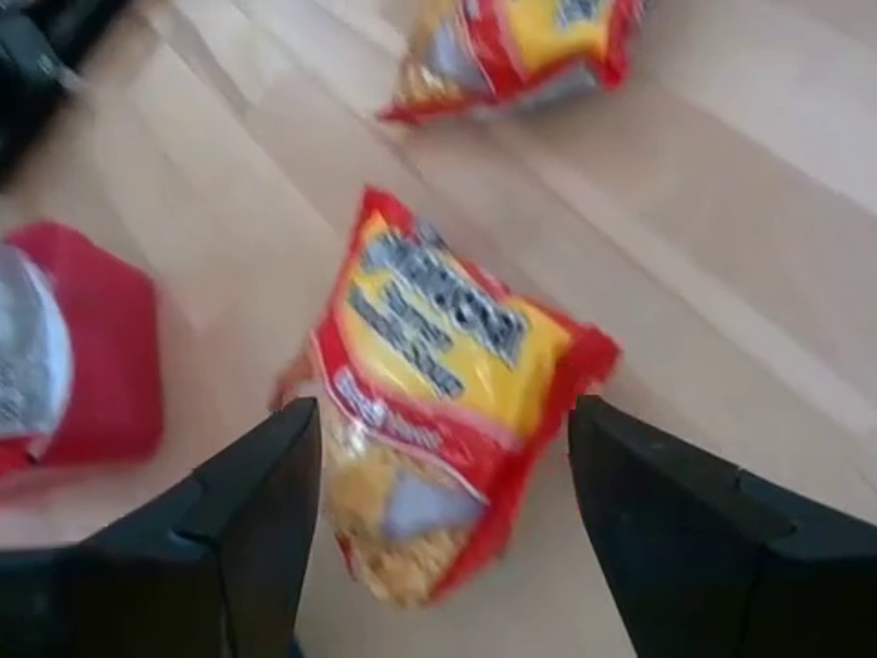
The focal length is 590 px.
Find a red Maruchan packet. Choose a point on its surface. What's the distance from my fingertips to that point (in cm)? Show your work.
Where the fingertips would meet: at (455, 428), depth ≈ 10.9 cm
Red Maruchan packet: at (437, 412), depth ≈ 18.6 cm
Ahead = object depth − fingertip depth = 18.6 − 10.9 = 7.7 cm
Right of the fingertips ≈ 0.2 cm
Down from the fingertips ≈ 0.8 cm
Total distance = √(ahead² + right² + down²) = √(7.7² + 0.2² + 0.8²) = 7.7 cm
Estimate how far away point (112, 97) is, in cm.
40.2
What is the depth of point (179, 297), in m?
0.334
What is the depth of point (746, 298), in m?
0.210
